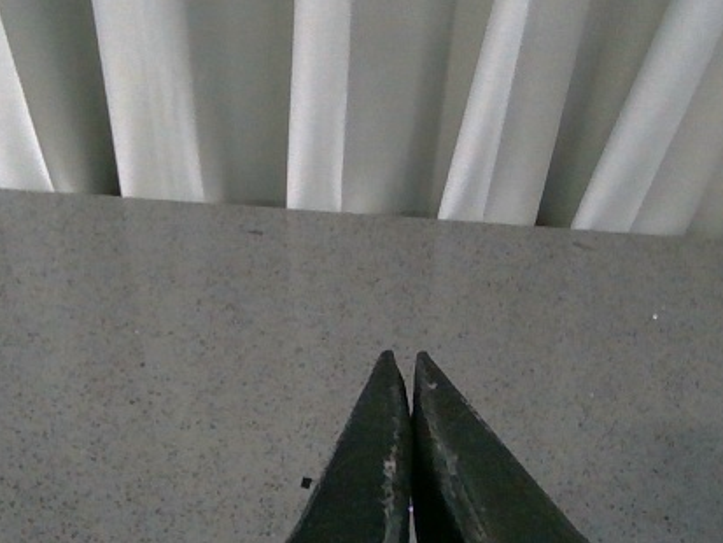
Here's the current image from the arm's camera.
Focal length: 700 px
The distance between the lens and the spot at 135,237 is 57.6 centimetres.
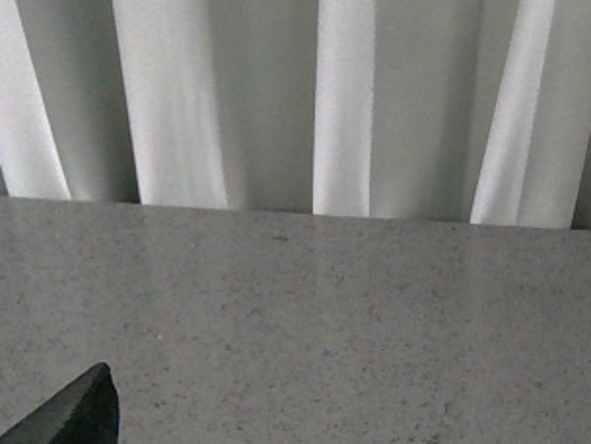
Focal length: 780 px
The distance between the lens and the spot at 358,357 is 51.6 centimetres.
